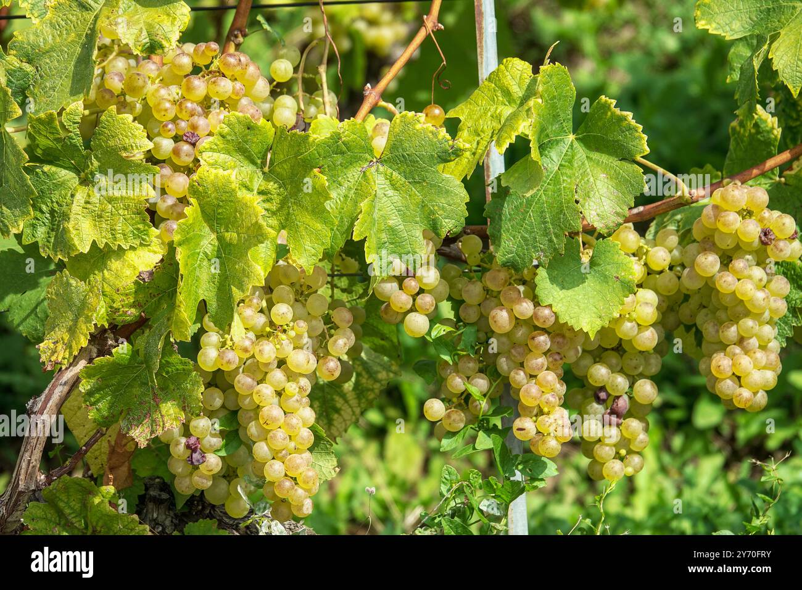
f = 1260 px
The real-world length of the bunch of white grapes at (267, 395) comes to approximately 16.3 centimetres.
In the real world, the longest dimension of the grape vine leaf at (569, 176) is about 11.9 centimetres.
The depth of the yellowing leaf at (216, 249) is 75.2 centimetres.
